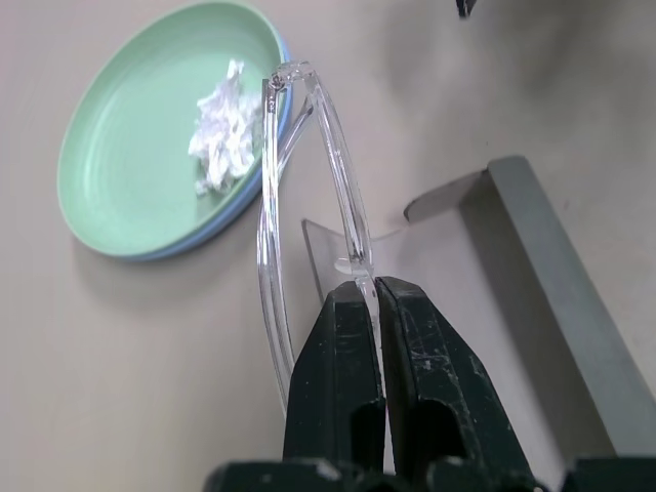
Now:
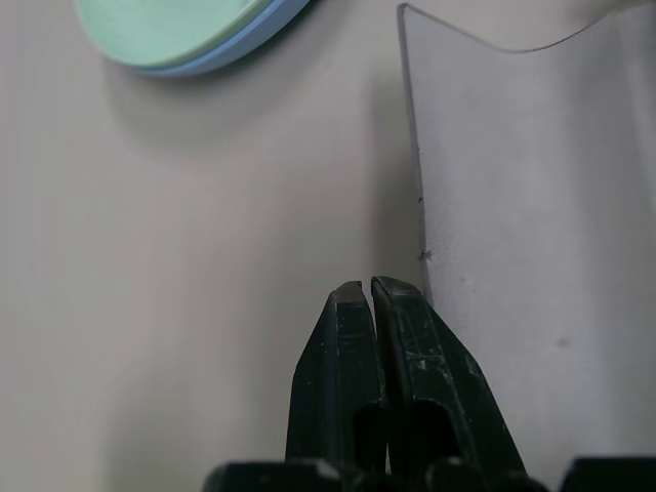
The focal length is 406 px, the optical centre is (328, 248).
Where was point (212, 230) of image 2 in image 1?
[173, 355]
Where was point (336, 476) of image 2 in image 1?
on the gripper
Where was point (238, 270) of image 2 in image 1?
[198, 384]
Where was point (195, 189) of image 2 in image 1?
[155, 323]
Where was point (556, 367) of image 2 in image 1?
hidden
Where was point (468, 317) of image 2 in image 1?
hidden
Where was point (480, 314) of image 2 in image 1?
hidden
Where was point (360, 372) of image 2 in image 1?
on the gripper
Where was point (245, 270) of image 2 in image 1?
[204, 383]
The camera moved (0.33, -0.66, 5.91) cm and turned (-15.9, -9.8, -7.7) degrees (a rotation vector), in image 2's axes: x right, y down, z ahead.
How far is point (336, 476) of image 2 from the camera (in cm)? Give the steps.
In image 1: it moves with the camera, so can't triangulate
Depth ≈ 5.0 cm
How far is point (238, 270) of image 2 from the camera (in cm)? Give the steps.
In image 1: (198, 384)
Lens distortion: small
Corrected for the turn = (198, 384) rotated by (15.9, 9.8, 7.7) degrees = (267, 251)
Disparity in x = 267 - 238 = 29 px
Pixels from centre = 267 - 328 = -61 px
Depth = (focal length · move right - pixels from centre · move ahead) / disparity = (406 · 0.33 - (-61) · 5.91) / 29 = (133.98 - (-360.51)) / 29 = 494.49 / 29 = 17.1 cm
